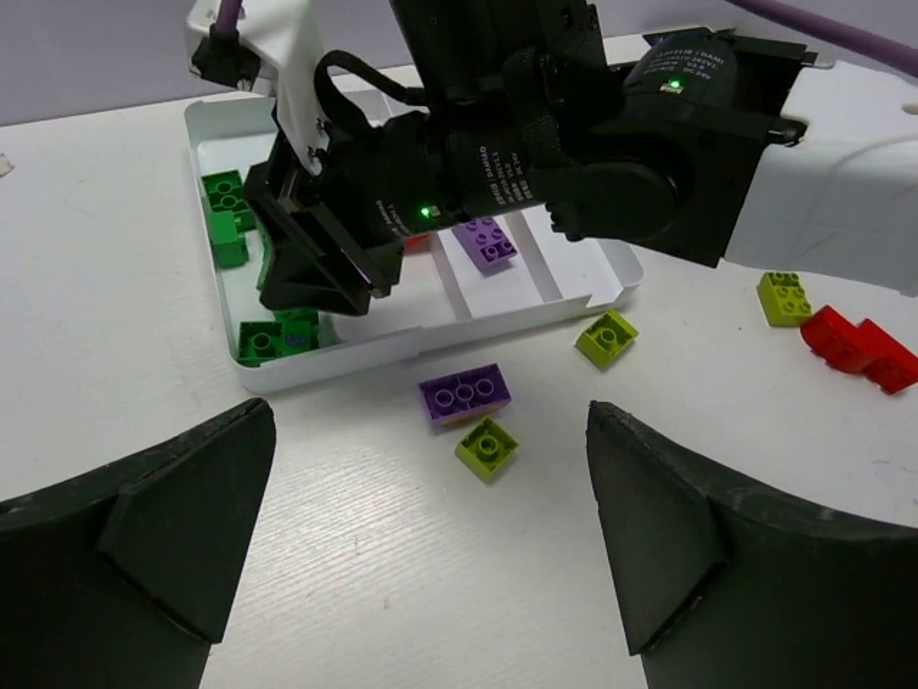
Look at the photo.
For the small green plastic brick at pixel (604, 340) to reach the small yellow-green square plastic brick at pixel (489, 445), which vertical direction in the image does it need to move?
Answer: down
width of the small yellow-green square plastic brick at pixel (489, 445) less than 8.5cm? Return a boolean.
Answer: True
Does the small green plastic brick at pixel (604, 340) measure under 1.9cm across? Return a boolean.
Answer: False
